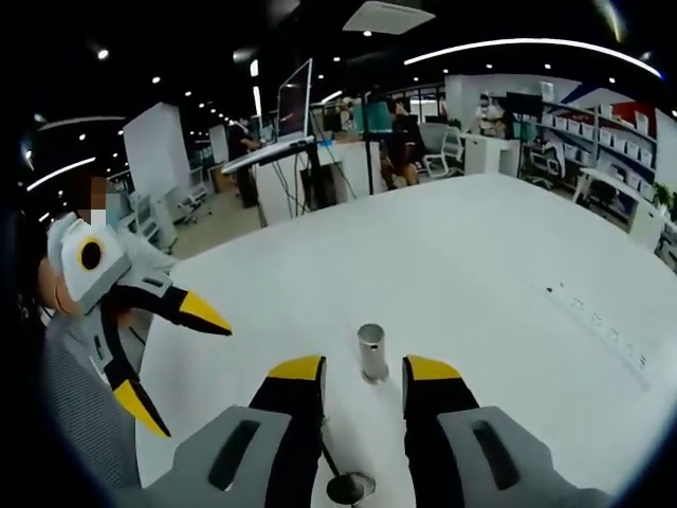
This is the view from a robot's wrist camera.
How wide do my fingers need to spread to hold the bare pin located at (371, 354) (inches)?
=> 0.8
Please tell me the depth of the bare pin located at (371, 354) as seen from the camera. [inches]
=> 6.2
